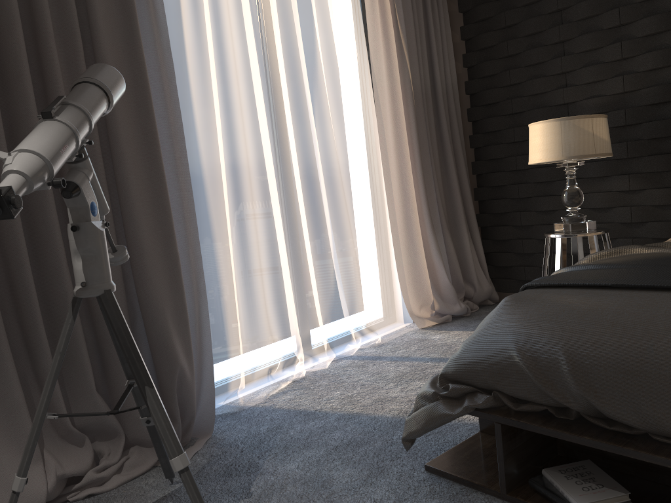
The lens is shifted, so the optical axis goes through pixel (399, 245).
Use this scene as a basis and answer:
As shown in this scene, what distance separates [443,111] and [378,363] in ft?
6.33

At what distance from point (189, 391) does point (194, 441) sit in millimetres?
245

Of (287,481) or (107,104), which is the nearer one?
(107,104)

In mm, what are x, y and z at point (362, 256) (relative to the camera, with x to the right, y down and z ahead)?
(-223, 66, 3556)

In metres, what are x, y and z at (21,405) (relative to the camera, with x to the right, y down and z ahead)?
(-1.22, 0.51, 1.86)

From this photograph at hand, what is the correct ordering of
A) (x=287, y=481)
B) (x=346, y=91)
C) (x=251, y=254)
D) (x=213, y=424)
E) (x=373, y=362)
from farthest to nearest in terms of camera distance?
(x=346, y=91) > (x=373, y=362) > (x=251, y=254) > (x=213, y=424) > (x=287, y=481)

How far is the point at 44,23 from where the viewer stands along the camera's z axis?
1.99 m

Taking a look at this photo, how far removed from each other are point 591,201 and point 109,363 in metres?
2.92

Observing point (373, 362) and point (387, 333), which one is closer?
point (373, 362)

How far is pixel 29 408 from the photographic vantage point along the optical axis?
6.46ft

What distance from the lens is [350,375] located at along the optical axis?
301 centimetres

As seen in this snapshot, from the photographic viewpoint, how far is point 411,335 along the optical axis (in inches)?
146

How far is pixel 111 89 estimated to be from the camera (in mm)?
1685

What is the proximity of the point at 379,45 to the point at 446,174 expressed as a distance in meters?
1.04

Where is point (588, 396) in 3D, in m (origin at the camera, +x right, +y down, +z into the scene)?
(0.49, 0.39, 1.48)

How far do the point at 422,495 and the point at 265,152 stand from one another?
181cm

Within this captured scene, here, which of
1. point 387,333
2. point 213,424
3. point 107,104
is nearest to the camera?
point 107,104

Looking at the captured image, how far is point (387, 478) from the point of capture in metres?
1.90

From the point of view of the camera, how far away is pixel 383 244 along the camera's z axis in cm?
373

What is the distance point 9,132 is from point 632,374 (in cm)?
209

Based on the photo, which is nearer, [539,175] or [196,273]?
[196,273]

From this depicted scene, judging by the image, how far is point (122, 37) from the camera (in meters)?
2.25

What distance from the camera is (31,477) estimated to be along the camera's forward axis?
72.8 inches
